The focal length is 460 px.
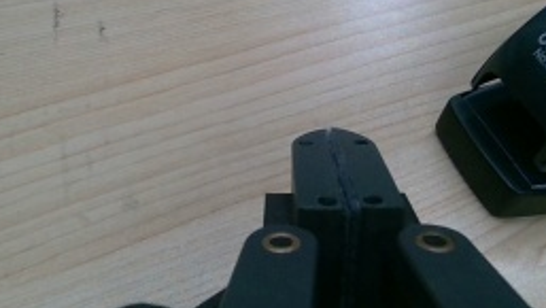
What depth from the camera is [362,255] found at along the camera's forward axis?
8.1cm

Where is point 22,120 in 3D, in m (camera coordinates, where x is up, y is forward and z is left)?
(0.014, 0.184, 0.100)

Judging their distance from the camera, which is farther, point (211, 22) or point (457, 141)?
point (211, 22)

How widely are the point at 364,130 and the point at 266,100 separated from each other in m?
0.04

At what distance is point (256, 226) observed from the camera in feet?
0.50

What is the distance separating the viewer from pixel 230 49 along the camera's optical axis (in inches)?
8.11

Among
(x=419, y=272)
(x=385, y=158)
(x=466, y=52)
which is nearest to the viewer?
(x=419, y=272)

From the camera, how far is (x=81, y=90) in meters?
0.19

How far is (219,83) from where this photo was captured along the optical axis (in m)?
0.19

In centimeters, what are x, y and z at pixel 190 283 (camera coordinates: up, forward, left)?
(-4.0, 14.2, 2.5)

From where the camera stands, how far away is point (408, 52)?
0.666ft

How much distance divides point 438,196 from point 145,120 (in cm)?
11.4

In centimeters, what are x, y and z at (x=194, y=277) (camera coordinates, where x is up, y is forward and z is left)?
(-3.8, 14.4, 2.4)

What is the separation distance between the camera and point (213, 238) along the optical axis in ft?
0.50

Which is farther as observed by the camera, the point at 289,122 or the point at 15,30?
the point at 15,30

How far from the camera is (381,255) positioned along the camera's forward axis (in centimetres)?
8.1

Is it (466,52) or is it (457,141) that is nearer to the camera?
(457,141)

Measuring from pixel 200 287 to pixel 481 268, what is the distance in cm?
9.5

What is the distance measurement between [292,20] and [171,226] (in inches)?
4.60

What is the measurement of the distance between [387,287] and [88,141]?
0.14m

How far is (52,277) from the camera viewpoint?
0.14 metres

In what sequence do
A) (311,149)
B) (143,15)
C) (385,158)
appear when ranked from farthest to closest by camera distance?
(143,15)
(385,158)
(311,149)

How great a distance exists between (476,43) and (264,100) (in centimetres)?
10.2
